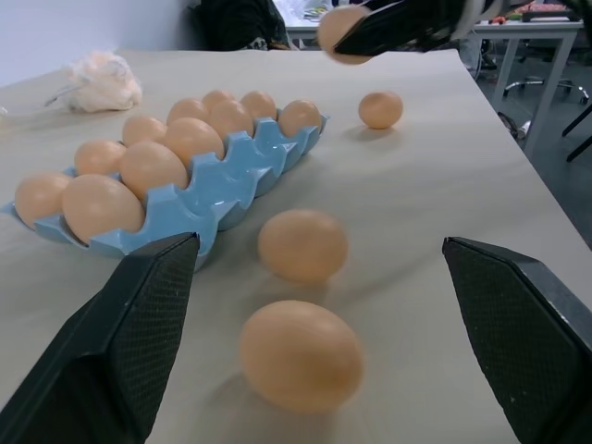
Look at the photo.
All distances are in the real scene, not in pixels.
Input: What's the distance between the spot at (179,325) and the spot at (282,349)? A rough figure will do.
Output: 5cm
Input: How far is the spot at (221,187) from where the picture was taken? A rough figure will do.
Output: 25cm
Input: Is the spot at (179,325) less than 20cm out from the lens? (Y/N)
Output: Y
